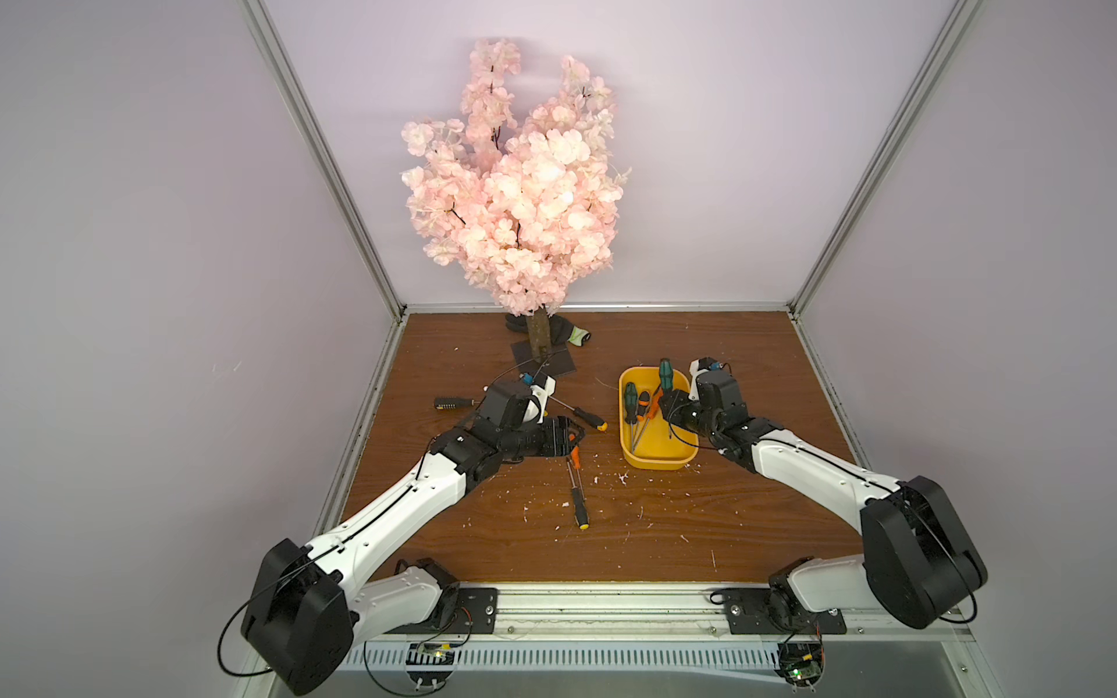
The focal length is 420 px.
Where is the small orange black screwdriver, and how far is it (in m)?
(642, 402), 1.002 m
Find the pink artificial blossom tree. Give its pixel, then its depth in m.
(525, 208), 0.626 m
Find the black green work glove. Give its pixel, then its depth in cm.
(562, 331), 115.3 cm
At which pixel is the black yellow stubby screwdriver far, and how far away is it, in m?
(441, 405), 1.004 m
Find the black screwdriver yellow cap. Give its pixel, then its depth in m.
(603, 426), 0.966 m
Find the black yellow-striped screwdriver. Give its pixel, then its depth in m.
(583, 519), 0.832 m
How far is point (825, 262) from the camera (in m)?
1.103
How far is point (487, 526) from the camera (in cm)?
84.8
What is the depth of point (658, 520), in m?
0.856
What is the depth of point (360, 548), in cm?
44.0
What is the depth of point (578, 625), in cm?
73.9
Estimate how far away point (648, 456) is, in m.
0.930
